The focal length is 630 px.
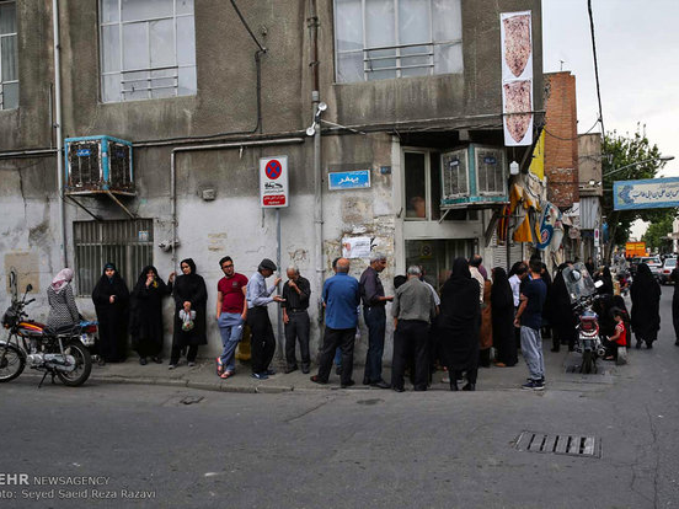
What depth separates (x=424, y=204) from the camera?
35.3 feet

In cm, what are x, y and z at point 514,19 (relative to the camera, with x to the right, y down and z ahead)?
(269, -362, 962)

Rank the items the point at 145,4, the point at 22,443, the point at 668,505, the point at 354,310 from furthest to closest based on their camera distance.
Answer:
the point at 145,4 > the point at 354,310 > the point at 22,443 > the point at 668,505

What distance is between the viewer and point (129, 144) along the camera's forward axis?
1108cm

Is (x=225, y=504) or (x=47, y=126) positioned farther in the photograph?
(x=47, y=126)

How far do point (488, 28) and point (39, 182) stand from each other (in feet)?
27.4

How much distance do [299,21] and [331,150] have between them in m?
2.22

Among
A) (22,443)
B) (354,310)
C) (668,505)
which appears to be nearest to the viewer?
(668,505)

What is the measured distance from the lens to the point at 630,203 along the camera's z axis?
85.6 ft

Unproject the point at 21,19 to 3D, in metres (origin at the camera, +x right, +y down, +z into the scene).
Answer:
(-5.85, -4.33, 11.71)

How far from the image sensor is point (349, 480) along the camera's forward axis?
4980mm

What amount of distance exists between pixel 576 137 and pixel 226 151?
19.3 m

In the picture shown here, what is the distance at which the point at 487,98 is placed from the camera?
32.2ft

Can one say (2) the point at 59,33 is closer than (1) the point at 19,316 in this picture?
No

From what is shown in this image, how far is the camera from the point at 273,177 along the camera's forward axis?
401 inches

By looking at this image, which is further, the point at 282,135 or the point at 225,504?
the point at 282,135

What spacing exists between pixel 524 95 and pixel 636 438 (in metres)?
5.51

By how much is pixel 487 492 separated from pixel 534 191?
1414 centimetres

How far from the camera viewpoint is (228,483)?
4.95 metres

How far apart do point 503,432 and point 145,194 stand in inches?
301

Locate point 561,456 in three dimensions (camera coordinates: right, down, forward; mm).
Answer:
(1943, 1770, 5471)

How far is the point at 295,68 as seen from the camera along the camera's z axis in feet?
34.3

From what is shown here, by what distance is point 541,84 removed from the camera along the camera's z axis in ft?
32.0
